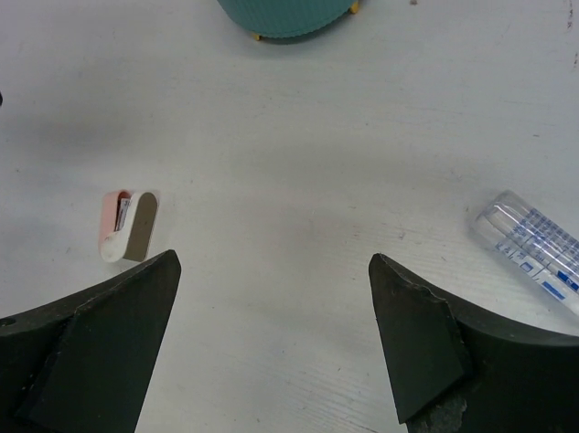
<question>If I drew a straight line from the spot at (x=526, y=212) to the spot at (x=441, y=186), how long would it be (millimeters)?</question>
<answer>58</answer>
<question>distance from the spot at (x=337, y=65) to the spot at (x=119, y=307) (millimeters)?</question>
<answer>269</answer>
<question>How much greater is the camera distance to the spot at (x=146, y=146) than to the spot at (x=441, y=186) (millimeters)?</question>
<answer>86</answer>
